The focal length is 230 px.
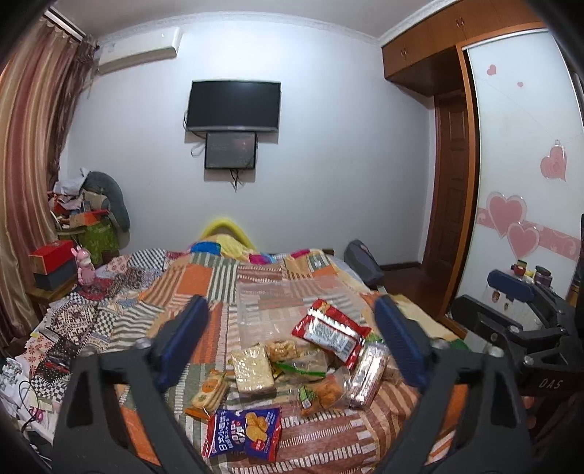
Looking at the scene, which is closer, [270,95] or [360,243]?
[270,95]

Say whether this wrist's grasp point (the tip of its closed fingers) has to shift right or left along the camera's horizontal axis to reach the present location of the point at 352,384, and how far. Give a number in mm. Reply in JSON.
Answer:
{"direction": "right", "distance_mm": 88}

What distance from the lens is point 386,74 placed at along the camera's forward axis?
1.686 m

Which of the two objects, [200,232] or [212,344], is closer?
[212,344]

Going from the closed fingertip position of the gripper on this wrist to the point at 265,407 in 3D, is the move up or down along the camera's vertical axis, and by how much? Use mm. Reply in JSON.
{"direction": "down", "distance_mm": 217}

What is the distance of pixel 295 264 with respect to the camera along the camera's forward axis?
0.984 m

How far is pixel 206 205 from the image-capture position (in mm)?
1685

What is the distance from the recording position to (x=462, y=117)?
1502 mm

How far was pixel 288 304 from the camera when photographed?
569 mm

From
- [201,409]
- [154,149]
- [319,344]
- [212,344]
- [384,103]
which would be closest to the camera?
[201,409]

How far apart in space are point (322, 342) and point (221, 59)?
6.746 feet

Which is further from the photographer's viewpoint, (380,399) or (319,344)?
(319,344)

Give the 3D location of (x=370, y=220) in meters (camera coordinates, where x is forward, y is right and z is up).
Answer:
(2.066, 0.744, 0.147)

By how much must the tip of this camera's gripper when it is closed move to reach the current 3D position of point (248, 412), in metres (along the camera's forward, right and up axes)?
(0.097, -0.060, -0.201)

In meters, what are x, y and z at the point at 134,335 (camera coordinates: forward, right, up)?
(0.410, -0.391, -0.244)

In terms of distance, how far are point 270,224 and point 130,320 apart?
1.454 metres

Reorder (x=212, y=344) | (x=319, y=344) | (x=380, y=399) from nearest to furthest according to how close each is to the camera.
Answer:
(x=380, y=399) → (x=319, y=344) → (x=212, y=344)

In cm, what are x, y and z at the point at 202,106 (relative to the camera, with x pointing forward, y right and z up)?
(141.0, -69.3, 99.4)

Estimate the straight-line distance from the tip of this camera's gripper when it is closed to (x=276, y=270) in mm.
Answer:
766

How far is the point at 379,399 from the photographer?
0.844ft

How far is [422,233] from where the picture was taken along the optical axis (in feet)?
7.422

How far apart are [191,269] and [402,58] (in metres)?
2.321

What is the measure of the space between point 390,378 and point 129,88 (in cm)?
239.1

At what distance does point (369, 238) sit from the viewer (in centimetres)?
211.3

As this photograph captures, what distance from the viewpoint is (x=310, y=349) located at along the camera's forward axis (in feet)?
1.138

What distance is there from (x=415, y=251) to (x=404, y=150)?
3.715 ft

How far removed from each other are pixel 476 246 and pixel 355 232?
1170 millimetres
